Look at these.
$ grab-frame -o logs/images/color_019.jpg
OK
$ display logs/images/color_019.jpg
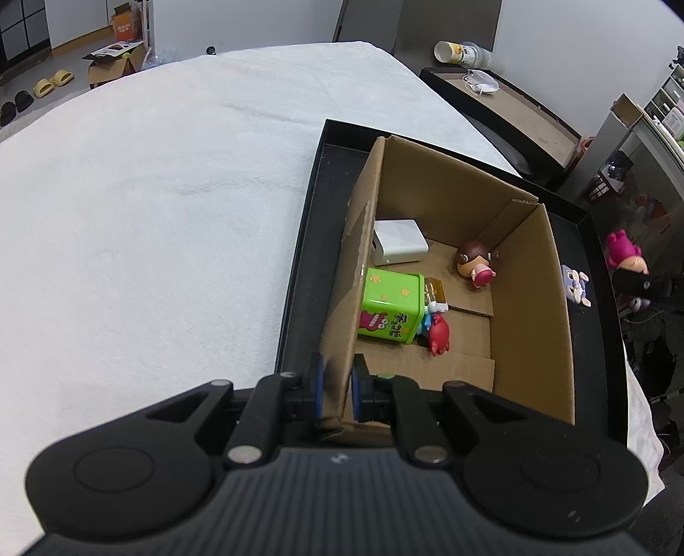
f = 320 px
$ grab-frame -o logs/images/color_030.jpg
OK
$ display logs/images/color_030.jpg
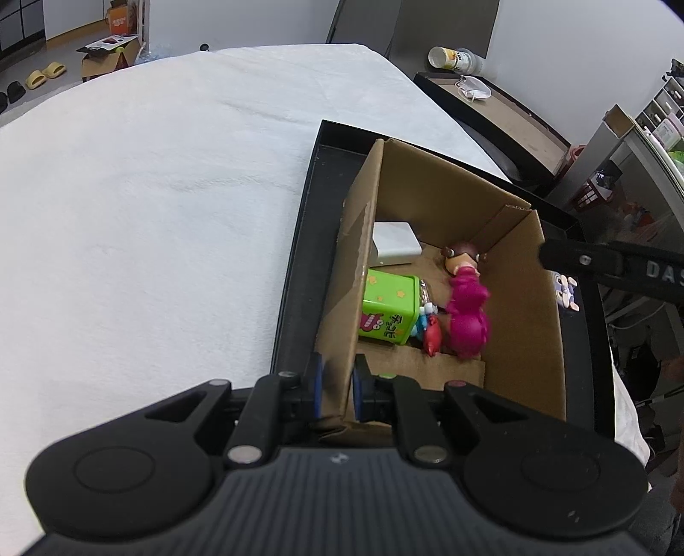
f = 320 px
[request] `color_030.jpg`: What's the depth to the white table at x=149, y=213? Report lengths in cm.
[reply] 24.7cm.
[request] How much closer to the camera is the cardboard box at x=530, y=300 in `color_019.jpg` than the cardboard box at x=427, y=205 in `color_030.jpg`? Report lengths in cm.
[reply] 4.4cm.
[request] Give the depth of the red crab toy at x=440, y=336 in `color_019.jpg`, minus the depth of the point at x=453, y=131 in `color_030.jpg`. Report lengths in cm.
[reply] -22.2cm.
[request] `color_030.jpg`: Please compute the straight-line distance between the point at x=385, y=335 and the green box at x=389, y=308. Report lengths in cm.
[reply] 2.3cm.
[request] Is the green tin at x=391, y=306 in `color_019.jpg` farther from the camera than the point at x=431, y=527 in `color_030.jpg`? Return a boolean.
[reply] True
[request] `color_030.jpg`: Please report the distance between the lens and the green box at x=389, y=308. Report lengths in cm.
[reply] 20.5cm.
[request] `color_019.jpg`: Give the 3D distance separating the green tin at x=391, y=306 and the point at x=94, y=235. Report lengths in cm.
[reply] 27.1cm.
